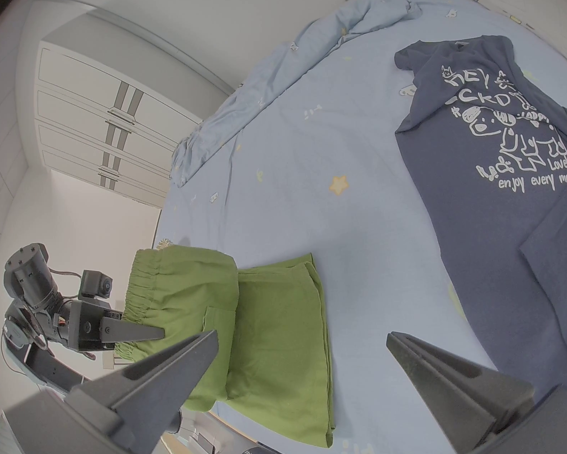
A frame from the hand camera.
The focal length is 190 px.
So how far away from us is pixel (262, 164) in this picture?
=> 467 mm from the camera.
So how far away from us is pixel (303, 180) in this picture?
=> 348 mm from the camera.
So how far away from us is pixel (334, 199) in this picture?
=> 287 mm from the camera.
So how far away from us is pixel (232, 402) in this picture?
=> 241 mm from the camera.
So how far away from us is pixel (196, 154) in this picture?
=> 872 mm from the camera.
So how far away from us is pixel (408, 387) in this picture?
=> 131 mm from the camera.
